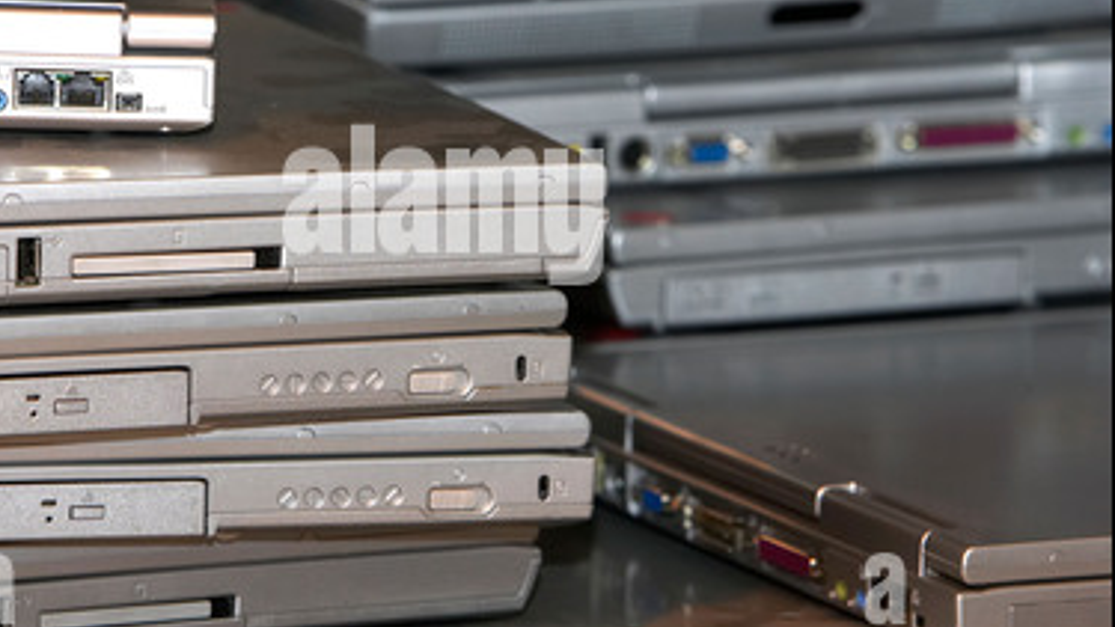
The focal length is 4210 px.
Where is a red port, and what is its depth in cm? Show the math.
Pixel: (970, 135)
Edge pixels: (917, 138), (1024, 135)
Span in pixels = √((1024 - 917)² + (138 - 135)²) = 107 px
True span ≈ 4.3 cm
Depth = focal length · true span / span in pixels = 4210 · 4.3 / 107 = 169.2 cm
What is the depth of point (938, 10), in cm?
170.2
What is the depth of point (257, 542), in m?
1.359
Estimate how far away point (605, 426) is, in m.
1.514
